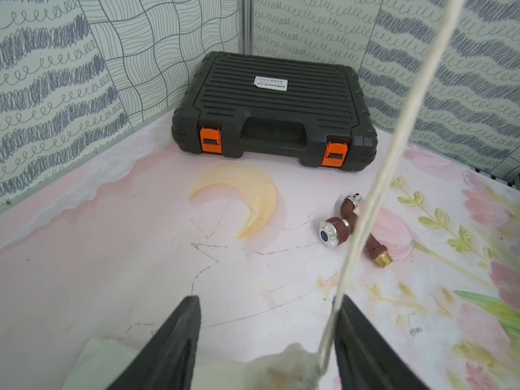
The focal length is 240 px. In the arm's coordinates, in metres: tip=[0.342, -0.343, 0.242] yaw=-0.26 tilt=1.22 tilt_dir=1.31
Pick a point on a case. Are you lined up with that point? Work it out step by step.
Case: pixel (280, 106)
Spot straight below the gripper: (263, 373)
Offset right in the image ≈ 0.029 m
Offset up in the image ≈ 0.367 m
Image right, in the arm's axes = (cos(yaw), sin(yaw)) = (cos(-0.26), sin(-0.26)) = (0.966, -0.257)
Image up, in the arm's axes = (-sin(yaw), cos(yaw)) = (0.257, 0.966)
Move = offset right × image right + offset up × image up = 0.029 × (0.966, -0.257) + 0.367 × (0.257, 0.966) = (0.122, 0.347) m
Target = tip + move = (0.342, -0.343) + (0.122, 0.347) = (0.464, 0.004) m
Length of the move = √(0.122² + 0.347²) = 0.368 m
Lined up (within 0.02 m)? 0.368 ≥ 0.02, so no
